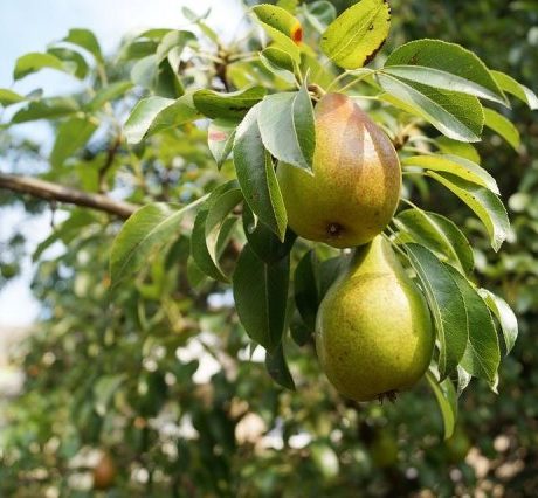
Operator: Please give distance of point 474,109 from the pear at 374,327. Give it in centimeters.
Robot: 13.7 centimetres
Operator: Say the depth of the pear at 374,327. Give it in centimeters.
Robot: 61.7 centimetres
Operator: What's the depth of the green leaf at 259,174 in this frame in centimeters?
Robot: 59.2 centimetres
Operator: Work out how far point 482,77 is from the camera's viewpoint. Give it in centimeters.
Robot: 62.3 centimetres
